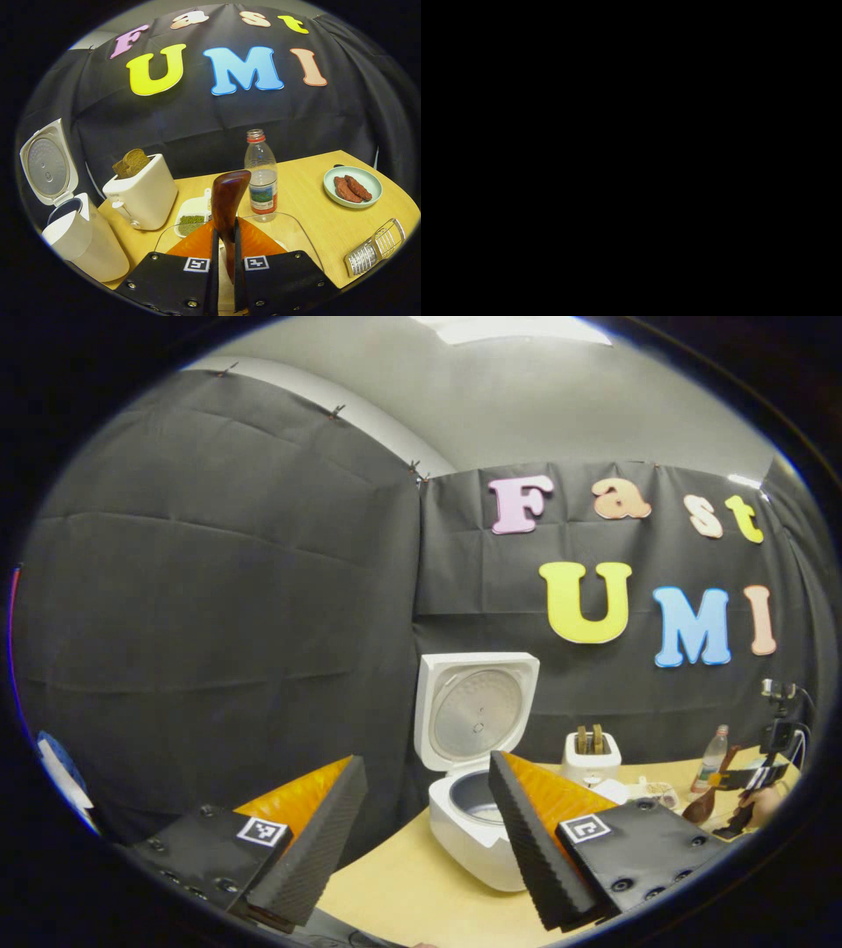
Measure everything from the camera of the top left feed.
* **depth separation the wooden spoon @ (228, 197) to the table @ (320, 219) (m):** 0.132
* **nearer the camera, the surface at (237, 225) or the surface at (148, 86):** surface at (237, 225)
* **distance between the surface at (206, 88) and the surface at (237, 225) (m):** 0.666
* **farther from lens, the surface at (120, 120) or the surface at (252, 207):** surface at (120, 120)
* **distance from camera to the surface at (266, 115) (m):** 0.617
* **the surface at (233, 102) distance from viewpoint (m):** 0.614
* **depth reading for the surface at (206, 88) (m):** 0.601
